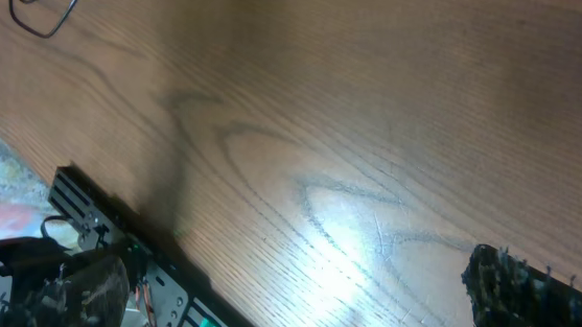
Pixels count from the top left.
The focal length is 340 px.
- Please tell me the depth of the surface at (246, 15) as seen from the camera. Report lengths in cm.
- 36.4 cm
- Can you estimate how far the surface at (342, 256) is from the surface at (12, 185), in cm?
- 89.0 cm
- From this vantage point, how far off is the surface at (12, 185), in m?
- 0.820 m
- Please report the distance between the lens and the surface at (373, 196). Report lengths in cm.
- 30.6 cm
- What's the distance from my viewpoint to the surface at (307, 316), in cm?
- 33.7 cm
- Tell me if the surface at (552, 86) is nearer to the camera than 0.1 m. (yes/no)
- no
